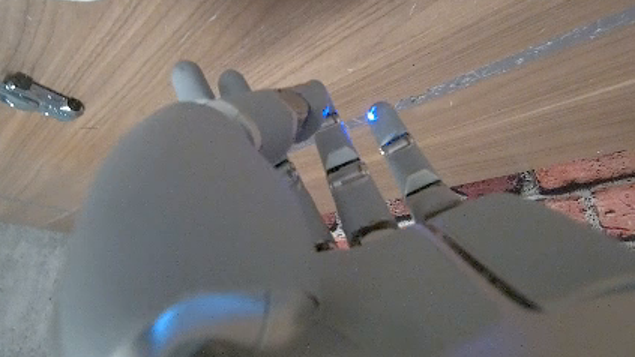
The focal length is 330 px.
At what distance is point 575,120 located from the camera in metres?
0.408

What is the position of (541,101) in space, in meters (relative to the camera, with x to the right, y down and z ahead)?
(0.208, -0.069, 0.366)

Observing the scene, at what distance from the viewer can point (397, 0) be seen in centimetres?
23.5

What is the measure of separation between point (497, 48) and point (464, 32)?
3.8 cm

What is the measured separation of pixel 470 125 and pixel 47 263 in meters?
0.922

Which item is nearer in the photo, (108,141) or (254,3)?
(254,3)

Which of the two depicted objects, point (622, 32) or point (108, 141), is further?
point (108, 141)

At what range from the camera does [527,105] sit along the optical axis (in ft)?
1.221

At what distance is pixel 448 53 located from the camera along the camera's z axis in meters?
0.289

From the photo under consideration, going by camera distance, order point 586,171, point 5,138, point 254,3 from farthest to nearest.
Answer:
point 586,171 > point 5,138 > point 254,3

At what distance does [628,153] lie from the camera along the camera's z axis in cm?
48.6

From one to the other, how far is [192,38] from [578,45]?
11.63 inches

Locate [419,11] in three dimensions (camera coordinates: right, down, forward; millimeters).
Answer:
(67, -106, 246)

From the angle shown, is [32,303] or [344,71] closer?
[344,71]

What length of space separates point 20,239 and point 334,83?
2.746 ft

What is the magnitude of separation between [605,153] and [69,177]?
0.728 meters

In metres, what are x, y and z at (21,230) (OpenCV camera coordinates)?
(-0.706, 0.115, 0.685)

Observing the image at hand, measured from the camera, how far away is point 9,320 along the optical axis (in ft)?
2.098

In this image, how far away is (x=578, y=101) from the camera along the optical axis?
0.371 metres

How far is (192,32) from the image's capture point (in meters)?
0.234

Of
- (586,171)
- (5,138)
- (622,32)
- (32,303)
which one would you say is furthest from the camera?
(32,303)

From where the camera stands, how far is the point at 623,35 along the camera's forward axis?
291 millimetres

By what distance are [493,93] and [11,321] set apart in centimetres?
96.9
